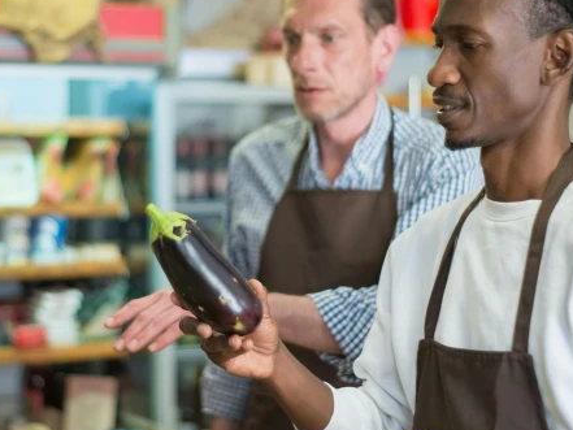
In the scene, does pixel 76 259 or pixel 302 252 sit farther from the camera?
pixel 76 259

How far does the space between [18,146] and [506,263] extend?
319 cm

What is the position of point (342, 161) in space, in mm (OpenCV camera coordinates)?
(136, -130, 2744)

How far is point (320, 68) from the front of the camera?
274 centimetres

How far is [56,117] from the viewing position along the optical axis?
4.58m

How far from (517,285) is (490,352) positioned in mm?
106

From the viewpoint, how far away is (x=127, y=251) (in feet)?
15.7

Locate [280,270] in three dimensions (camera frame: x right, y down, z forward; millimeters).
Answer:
(-16, 134, 2693)

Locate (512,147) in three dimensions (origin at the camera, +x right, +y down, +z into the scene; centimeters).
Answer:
(35, -10, 173)

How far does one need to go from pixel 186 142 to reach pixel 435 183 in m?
2.73

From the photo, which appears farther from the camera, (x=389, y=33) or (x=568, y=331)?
(x=389, y=33)

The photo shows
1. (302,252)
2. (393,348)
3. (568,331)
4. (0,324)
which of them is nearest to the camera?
(568,331)

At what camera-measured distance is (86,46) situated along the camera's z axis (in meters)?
4.38

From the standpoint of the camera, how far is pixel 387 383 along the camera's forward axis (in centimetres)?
191

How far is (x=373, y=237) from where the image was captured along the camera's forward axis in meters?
2.58

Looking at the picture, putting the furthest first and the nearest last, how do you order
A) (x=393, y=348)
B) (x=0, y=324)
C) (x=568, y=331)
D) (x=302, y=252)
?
(x=0, y=324), (x=302, y=252), (x=393, y=348), (x=568, y=331)

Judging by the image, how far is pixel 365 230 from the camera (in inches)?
102

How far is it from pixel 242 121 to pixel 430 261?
11.7ft

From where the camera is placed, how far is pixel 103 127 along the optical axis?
14.9ft

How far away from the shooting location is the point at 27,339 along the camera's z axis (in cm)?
445

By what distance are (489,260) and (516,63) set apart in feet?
0.98

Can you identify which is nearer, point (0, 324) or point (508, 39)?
point (508, 39)

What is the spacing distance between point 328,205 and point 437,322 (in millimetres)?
901
